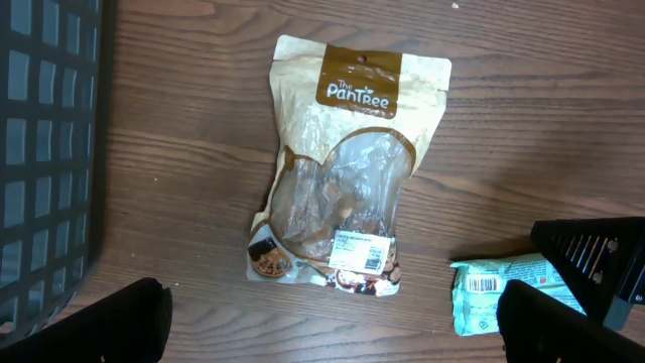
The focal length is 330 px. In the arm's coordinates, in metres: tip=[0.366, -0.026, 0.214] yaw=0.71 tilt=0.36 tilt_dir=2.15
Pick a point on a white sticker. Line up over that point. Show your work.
White sticker: at (359, 252)
Spot straight below the gripper: (314, 199)
Offset right in the image: about 0.040 m
Offset up in the image: about -0.047 m
Image right, in the arm's axes = (cos(yaw), sin(yaw)) = (cos(0.71), sin(0.71)) = (0.758, 0.652)
Image up, in the arm's axes = (-sin(yaw), cos(yaw)) = (-0.652, 0.758)
Move = offset right * image right + offset up * image up = 0.040 * (0.758, 0.652) + (-0.047) * (-0.652, 0.758) = (0.061, -0.010) m
Goal = tip + move = (0.366, -0.026) + (0.061, -0.010) = (0.427, -0.036) m
Length of the move = sqrt(0.061^2 + (-0.010)^2) = 0.062 m
Already lined up (within 0.02 m)? 0.062 >= 0.02, so no
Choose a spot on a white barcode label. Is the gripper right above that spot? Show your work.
White barcode label: at (480, 282)
Spot straight below the gripper: (314, 199)
Offset right in the image: about 0.158 m
Offset up in the image: about -0.080 m
Image right, in the arm's axes = (cos(yaw), sin(yaw)) = (cos(0.71), sin(0.71)) = (0.758, 0.652)
Image up, in the arm's axes = (-sin(yaw), cos(yaw)) = (-0.652, 0.758)
Move = offset right * image right + offset up * image up = 0.158 * (0.758, 0.652) + (-0.080) * (-0.652, 0.758) = (0.172, 0.042) m
Goal = tip + move = (0.366, -0.026) + (0.172, 0.042) = (0.538, 0.016) m
Length of the move = sqrt(0.172^2 + 0.042^2) = 0.177 m
Lined up (within 0.02 m)? 0.177 >= 0.02, so no
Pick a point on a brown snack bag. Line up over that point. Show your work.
Brown snack bag: at (359, 99)
Spot straight below the gripper: (314, 199)
Offset right in the image: about 0.037 m
Offset up in the image: about 0.087 m
Image right, in the arm's axes = (cos(yaw), sin(yaw)) = (cos(0.71), sin(0.71)) = (0.758, 0.652)
Image up, in the arm's axes = (-sin(yaw), cos(yaw)) = (-0.652, 0.758)
Move = offset right * image right + offset up * image up = 0.037 * (0.758, 0.652) + 0.087 * (-0.652, 0.758) = (-0.029, 0.090) m
Goal = tip + move = (0.366, -0.026) + (-0.029, 0.090) = (0.337, 0.064) m
Length of the move = sqrt((-0.029)^2 + 0.090^2) = 0.095 m
Already lined up (within 0.02 m)? 0.095 >= 0.02, so no
